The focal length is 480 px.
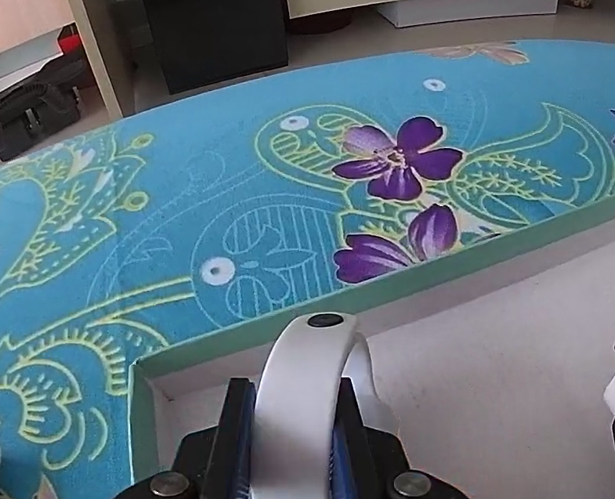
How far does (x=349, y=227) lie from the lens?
0.704 feet

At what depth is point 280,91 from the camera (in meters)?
0.289

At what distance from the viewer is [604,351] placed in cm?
16.1

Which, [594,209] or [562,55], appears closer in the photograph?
[594,209]

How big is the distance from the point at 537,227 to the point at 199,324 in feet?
0.458

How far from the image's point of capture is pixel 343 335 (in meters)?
0.117

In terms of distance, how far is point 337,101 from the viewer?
0.894 ft

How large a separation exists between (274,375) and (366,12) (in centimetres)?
149.2

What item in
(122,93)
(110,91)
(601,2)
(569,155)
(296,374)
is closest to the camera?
(296,374)

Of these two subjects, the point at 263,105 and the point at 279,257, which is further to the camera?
the point at 263,105

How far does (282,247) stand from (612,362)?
14.8 centimetres

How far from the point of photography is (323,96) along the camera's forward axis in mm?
278

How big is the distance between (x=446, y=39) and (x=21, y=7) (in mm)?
1160

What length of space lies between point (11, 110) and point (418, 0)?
1098mm

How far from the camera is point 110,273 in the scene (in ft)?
0.680

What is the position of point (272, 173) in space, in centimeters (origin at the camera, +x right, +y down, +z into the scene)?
(-1.7, -3.8, 23.9)

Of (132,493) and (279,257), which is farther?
(279,257)

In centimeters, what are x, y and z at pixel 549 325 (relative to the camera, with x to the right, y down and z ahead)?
(9.6, 2.9, 17.3)

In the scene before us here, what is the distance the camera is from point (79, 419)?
167 mm

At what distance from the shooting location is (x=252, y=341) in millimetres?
161

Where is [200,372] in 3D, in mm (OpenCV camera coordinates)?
(-37, 43, 162)

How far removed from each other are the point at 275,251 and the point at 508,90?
0.596ft

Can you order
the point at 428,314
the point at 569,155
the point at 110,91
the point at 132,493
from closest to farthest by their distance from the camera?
the point at 132,493
the point at 428,314
the point at 569,155
the point at 110,91
